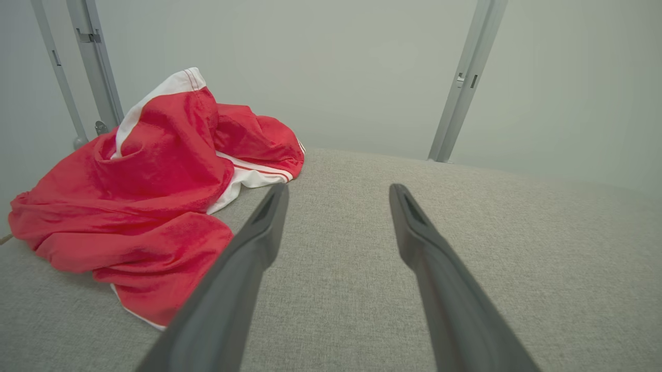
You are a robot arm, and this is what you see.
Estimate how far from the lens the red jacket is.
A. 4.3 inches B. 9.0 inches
B
